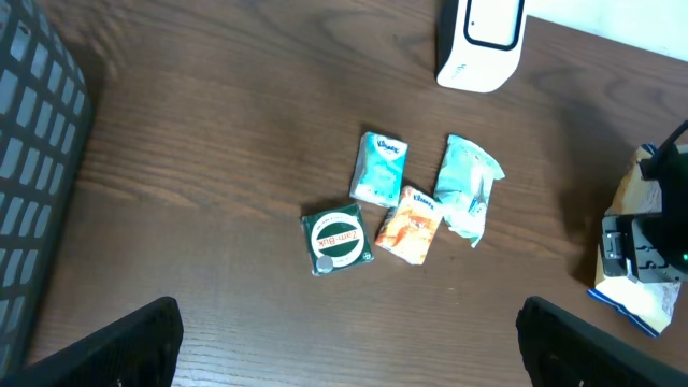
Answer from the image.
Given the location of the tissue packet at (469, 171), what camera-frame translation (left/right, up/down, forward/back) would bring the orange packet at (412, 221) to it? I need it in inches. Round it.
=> 3 right / 2 up / 1 forward
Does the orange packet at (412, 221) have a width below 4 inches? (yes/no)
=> Yes
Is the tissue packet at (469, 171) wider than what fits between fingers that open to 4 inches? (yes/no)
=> No
